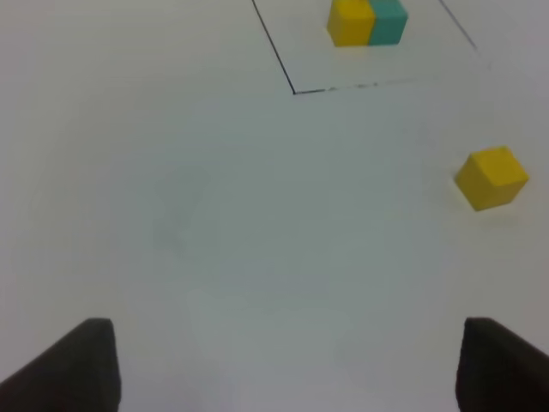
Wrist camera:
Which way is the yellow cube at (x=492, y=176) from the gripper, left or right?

Right.

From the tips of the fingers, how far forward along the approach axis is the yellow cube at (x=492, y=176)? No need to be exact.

31 centimeters.

